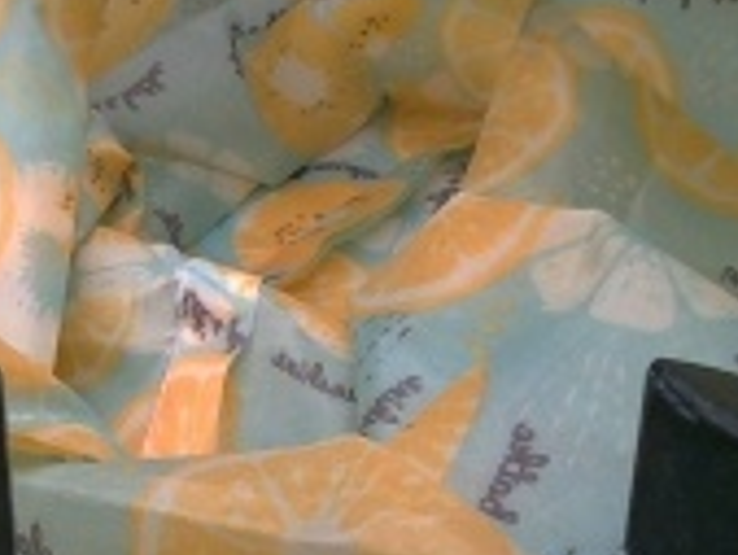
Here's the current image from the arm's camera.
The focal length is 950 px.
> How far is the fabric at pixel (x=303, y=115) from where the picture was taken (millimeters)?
248
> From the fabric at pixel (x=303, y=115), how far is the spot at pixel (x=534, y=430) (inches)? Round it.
5
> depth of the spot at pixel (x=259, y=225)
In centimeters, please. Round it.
24
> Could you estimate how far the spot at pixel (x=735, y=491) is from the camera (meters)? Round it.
0.08
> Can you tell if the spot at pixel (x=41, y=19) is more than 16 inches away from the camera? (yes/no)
no
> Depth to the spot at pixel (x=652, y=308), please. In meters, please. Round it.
0.14
